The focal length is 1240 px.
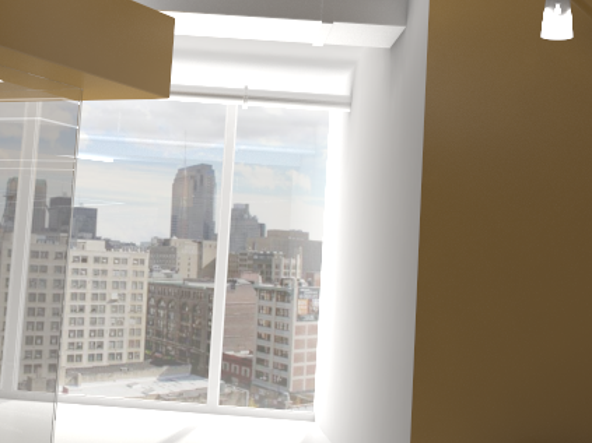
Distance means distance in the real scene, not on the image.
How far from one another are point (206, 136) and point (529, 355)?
9210 millimetres

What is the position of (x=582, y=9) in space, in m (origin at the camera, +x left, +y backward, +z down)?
(-1.92, -8.46, -1.44)

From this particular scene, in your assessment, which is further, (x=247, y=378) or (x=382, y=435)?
(x=247, y=378)

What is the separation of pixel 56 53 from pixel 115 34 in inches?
31.1

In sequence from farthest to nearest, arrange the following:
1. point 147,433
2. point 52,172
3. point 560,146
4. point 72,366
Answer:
point 72,366, point 147,433, point 52,172, point 560,146

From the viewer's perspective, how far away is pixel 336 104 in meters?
15.1

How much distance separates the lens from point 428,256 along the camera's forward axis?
9570mm

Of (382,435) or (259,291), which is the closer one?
(382,435)

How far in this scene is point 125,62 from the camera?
979 cm

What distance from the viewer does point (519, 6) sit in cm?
940

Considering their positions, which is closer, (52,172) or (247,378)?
(52,172)

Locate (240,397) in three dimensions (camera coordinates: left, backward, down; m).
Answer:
(0.79, -17.49, 2.43)

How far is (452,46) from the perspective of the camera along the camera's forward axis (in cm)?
960

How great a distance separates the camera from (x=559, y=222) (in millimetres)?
9162

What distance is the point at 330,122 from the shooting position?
58.1 feet

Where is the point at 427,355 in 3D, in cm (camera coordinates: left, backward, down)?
(-97, -952, 99)

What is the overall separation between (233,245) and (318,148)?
1.83 m

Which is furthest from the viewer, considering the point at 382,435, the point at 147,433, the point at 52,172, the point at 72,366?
the point at 72,366

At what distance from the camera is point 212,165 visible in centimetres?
1763

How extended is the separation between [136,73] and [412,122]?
2289 millimetres

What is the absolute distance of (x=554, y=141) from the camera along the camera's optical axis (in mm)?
9215

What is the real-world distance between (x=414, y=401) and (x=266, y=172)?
8.48m

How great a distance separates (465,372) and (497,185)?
1.40 m
